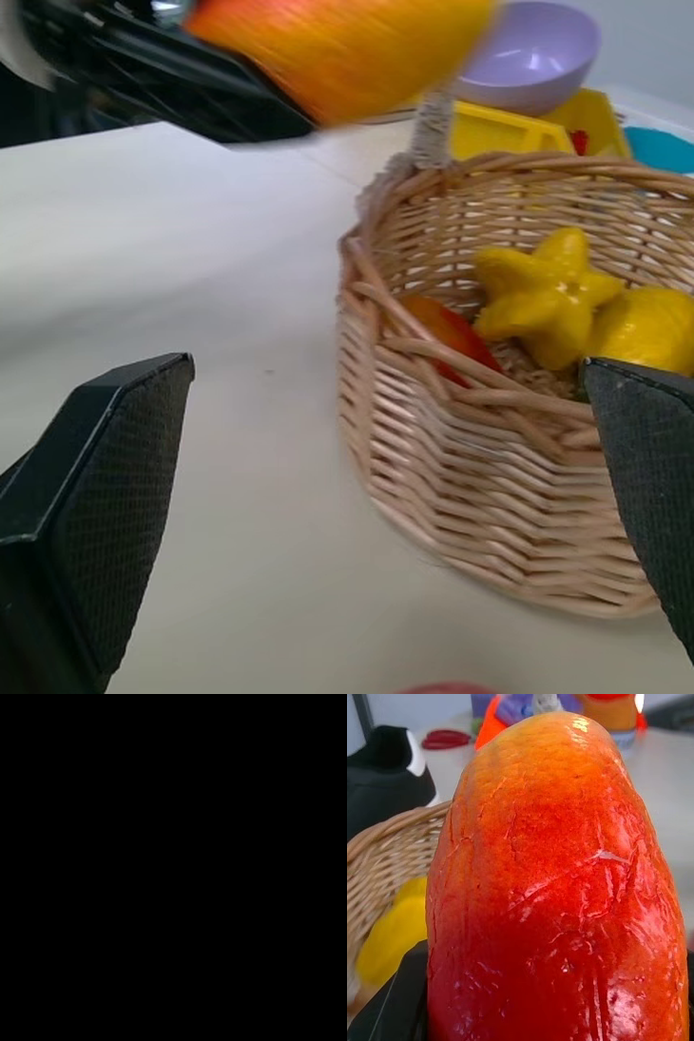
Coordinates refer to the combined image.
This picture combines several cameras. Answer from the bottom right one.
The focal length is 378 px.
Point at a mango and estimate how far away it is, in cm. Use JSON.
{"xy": [559, 945], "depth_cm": 5.6}
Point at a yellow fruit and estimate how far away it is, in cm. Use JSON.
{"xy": [393, 937], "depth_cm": 22.4}
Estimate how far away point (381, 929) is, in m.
0.230
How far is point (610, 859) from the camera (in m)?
0.060
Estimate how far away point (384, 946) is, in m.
0.226
